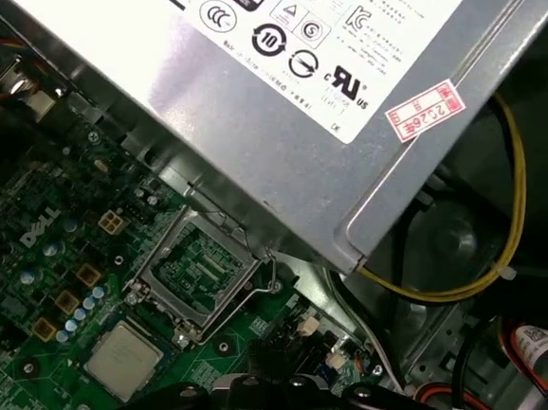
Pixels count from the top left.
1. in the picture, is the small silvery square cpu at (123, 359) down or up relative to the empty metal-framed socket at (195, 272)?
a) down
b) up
a
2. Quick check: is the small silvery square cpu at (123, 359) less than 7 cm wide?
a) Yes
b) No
a
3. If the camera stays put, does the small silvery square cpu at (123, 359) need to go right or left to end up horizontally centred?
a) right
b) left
a
